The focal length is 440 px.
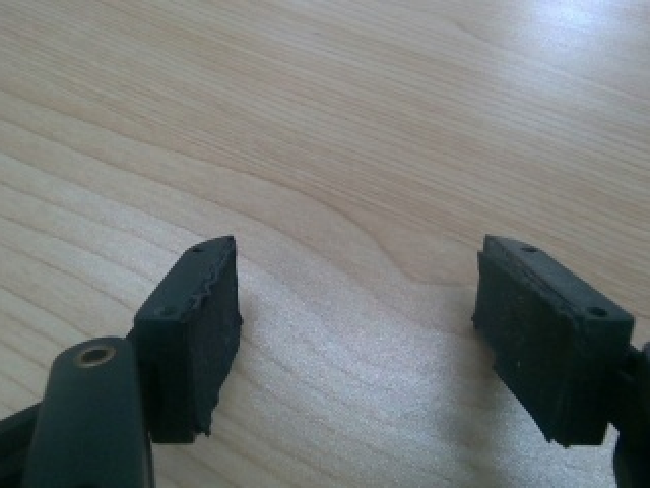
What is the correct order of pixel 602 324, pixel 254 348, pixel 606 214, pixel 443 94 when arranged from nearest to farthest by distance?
pixel 602 324
pixel 254 348
pixel 606 214
pixel 443 94

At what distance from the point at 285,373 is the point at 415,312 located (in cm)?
3.6

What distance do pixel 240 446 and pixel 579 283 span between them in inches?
2.96

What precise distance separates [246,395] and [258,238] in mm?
42

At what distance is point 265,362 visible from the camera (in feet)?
0.346

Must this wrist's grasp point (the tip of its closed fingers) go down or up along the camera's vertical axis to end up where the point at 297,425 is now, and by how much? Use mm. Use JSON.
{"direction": "down", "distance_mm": 32}

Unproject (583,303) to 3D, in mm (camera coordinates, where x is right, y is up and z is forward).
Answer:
(39, -9, 66)

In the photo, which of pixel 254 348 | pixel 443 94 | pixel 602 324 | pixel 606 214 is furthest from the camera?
pixel 443 94

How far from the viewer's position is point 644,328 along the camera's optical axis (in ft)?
0.363

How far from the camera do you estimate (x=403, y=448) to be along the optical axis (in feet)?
0.316

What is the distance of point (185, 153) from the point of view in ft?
0.454

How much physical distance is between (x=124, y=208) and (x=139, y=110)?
0.132 feet

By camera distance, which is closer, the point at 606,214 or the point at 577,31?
the point at 606,214

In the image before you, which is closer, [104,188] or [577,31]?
[104,188]

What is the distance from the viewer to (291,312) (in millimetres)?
112

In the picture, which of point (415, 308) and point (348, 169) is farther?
point (348, 169)

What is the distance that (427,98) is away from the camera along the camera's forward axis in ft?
0.495

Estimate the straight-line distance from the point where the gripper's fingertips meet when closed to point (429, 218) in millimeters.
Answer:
31

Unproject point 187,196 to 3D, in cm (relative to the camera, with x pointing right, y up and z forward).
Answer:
(-4.1, 1.4, 13.0)

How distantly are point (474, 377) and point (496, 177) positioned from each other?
6.2cm

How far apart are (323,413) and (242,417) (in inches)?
0.73

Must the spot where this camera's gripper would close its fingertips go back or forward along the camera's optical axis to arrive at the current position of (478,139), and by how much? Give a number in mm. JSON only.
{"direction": "forward", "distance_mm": 29}

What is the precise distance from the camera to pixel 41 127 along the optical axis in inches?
5.66

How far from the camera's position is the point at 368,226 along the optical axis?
0.125 m

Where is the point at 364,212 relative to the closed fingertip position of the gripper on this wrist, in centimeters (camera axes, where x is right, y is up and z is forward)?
(0.4, 1.8, 1.5)

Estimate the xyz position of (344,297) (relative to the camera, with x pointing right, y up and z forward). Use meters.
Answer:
(0.005, -0.014, 0.114)

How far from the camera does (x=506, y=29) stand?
0.171m
